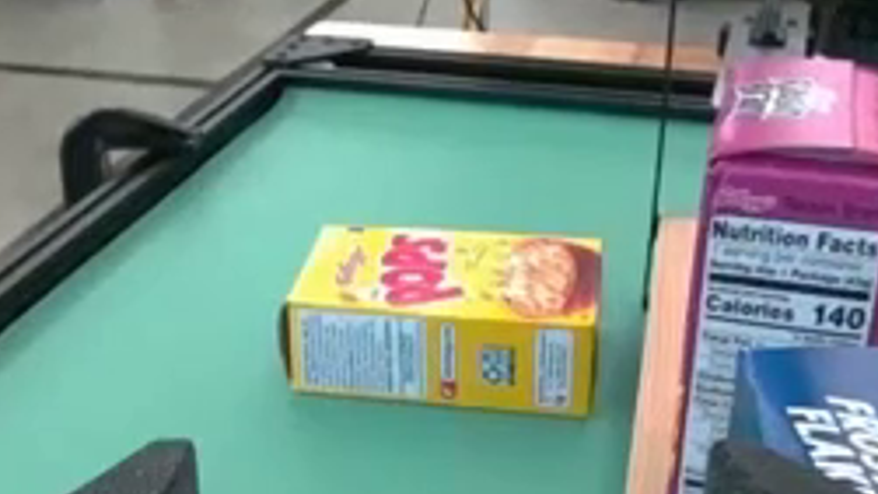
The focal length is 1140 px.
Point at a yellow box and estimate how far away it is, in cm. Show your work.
Pixel: (432, 317)
Edge pixels: (285, 307), (596, 328)
Span in pixels = √((596 - 285)² + (328 - 307)²) = 312 px
Actual span ≈ 11.9 cm
Depth = focal length × actual span / span in pixels = 1140 × 11.9 / 312 = 43.5 cm
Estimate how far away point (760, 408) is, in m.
0.163
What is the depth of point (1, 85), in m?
2.780
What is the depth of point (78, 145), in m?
0.631
